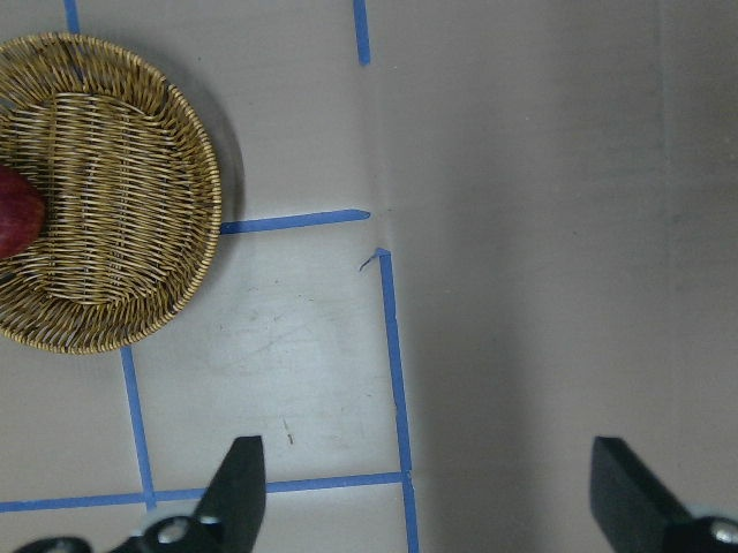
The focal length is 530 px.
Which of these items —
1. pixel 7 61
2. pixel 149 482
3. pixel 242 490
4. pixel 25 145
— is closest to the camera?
pixel 242 490

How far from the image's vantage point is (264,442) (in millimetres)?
476

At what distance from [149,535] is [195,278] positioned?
0.334m

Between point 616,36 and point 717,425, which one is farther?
point 717,425

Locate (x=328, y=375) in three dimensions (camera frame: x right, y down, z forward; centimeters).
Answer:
(-3.9, 8.4, 46.7)

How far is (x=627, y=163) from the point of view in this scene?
43.8cm

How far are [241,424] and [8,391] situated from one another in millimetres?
212

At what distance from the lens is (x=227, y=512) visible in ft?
0.378

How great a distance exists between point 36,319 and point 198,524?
416 mm

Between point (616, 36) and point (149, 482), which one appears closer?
point (616, 36)

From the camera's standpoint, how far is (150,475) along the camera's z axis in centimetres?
48.3

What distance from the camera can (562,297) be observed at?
0.453m

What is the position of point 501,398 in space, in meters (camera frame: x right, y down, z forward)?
(0.112, 0.104, 0.465)

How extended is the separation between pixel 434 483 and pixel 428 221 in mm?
232

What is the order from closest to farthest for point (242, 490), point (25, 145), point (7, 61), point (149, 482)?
point (242, 490) → point (7, 61) → point (25, 145) → point (149, 482)

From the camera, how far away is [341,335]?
1.519 ft

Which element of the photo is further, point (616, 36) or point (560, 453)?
point (560, 453)

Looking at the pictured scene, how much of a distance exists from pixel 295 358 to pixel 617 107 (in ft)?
1.114

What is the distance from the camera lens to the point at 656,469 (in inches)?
18.48

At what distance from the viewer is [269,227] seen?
0.454 metres

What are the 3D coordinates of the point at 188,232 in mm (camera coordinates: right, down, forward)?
(-154, -39, 448)

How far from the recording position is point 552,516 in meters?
0.477

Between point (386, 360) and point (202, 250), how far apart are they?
0.587ft
